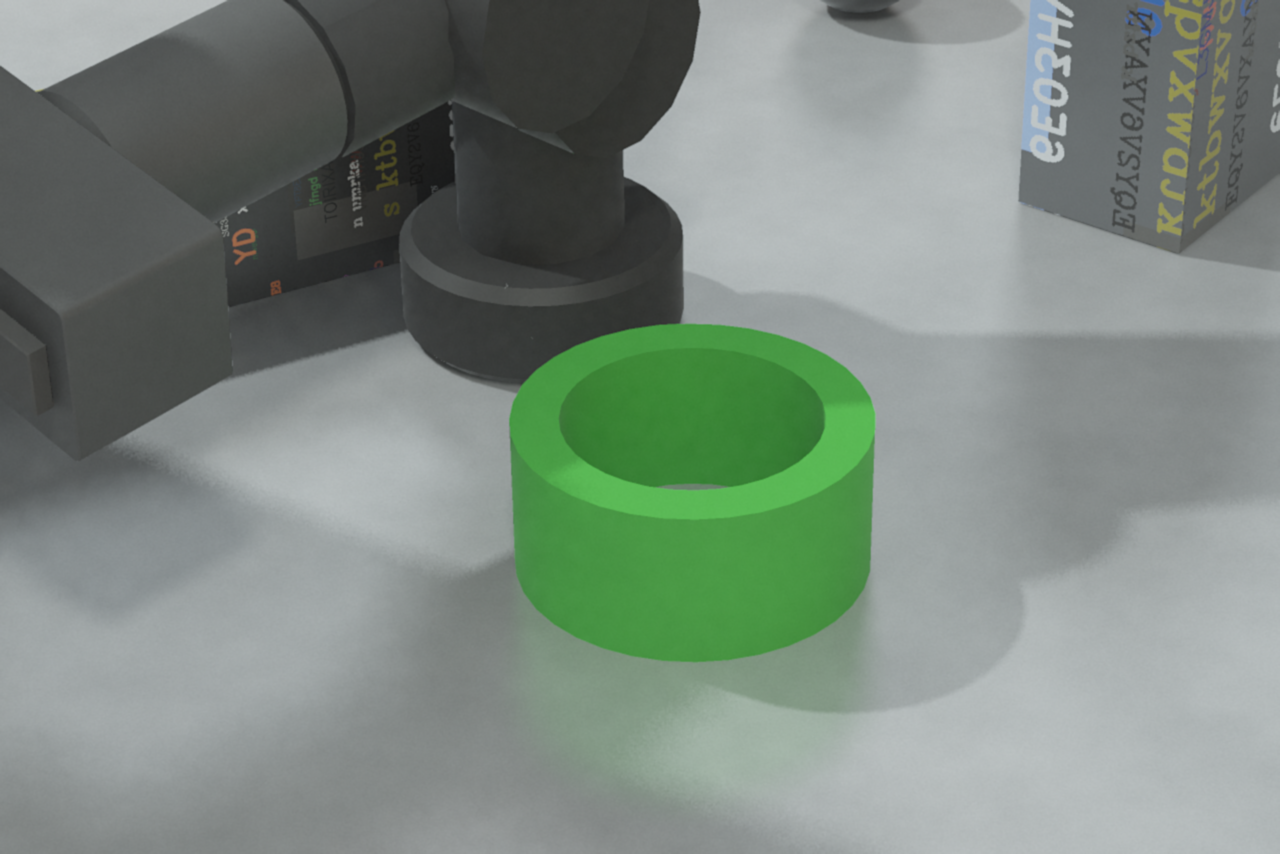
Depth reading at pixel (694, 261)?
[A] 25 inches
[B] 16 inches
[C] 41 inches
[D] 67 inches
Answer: C
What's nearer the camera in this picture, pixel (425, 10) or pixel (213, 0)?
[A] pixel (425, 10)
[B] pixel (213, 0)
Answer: A
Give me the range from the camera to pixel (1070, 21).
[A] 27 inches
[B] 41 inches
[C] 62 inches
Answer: B
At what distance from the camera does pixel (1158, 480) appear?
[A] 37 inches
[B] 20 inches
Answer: A
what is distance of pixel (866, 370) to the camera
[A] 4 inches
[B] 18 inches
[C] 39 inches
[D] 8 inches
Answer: C
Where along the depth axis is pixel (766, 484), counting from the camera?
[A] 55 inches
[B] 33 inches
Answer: B
